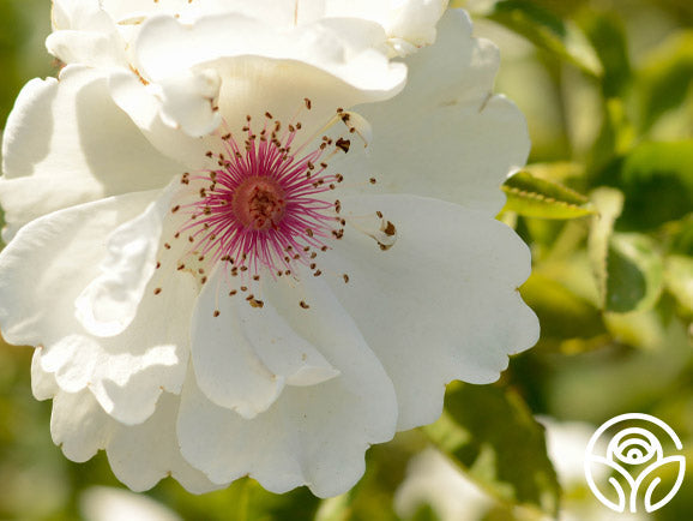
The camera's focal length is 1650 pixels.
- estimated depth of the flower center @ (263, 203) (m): 0.293
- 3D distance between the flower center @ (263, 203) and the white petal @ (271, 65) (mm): 40
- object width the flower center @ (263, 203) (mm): 35
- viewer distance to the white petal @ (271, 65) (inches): 10.2
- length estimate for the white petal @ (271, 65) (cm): 4.1
